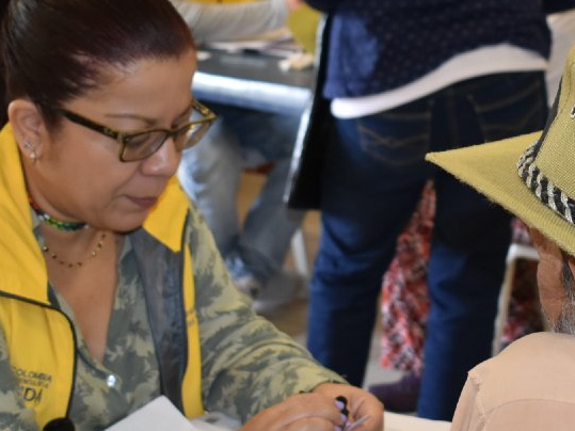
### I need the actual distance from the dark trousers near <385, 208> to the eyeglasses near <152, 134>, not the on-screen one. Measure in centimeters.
92 cm

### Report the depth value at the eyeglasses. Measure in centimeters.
175 cm

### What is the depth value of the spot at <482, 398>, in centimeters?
132 cm

